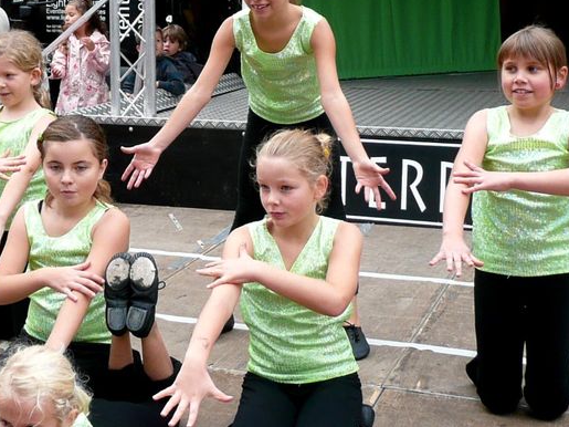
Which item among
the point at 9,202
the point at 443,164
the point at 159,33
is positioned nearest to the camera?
the point at 9,202

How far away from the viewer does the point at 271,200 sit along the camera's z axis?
3.24 m

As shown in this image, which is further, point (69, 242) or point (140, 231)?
point (140, 231)

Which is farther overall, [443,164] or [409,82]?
[409,82]

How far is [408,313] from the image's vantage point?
5140mm

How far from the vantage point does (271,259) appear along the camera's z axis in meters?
3.37

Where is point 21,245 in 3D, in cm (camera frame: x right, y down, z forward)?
(-92, 11, 374)

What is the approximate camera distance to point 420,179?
678cm

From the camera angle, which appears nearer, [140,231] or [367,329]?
[367,329]

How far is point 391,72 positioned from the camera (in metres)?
10.4

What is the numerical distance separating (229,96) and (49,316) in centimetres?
543

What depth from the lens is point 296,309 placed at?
3369mm

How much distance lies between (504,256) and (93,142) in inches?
59.3

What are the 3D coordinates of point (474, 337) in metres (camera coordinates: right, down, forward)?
(0.86, 0.56, 4.79)

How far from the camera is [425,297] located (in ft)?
17.7

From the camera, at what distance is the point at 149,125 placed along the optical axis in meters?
7.48

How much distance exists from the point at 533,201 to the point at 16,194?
1999mm

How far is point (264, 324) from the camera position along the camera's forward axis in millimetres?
3443

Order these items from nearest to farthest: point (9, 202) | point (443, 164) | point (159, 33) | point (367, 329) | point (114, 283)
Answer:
point (114, 283) → point (9, 202) → point (367, 329) → point (443, 164) → point (159, 33)

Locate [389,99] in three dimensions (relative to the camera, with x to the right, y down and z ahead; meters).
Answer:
(0.86, -0.93, 8.58)

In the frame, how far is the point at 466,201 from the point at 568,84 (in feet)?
20.0

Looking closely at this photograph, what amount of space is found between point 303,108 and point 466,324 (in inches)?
51.2

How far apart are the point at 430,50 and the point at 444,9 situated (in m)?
0.44
